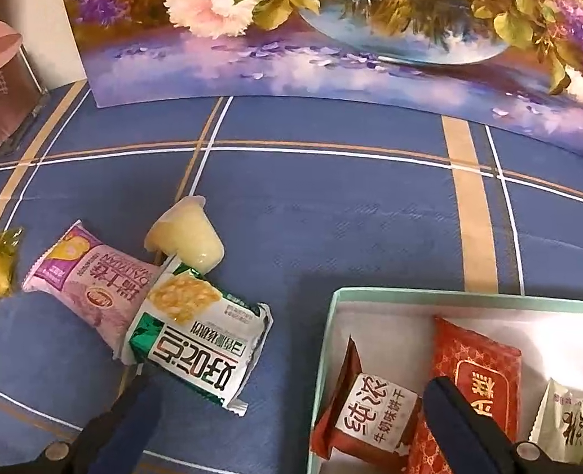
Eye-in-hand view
estimated 3D distance, the spot at pixel x=212, y=65 to the pink roll pack @ x=93, y=286 - 8.6 in
farther from viewpoint the counter @ x=348, y=211 vs the mint-rimmed box @ x=488, y=297 - the counter
farther from viewpoint the spot at pixel x=468, y=236 vs the pink roll pack @ x=93, y=286 - the spot at pixel x=468, y=236
depth of the spot at pixel x=414, y=26 - 8.9 in
the spot at pixel x=489, y=100 depth value - 10.1 in
distance from camera to the spot at pixel x=466, y=384 - 5.5 in
